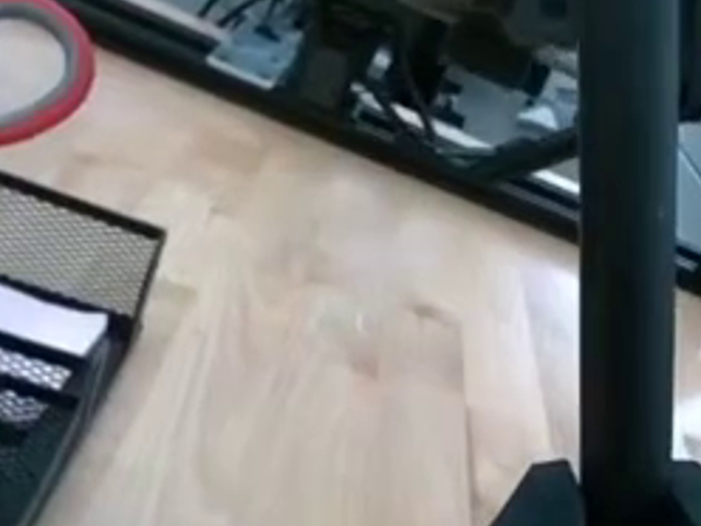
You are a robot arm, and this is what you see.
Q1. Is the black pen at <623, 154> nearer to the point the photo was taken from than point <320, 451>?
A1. Yes

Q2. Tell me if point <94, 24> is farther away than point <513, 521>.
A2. Yes

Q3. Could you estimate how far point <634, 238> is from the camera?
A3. 8.9 cm

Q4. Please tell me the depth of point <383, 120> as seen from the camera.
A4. 74.5 cm

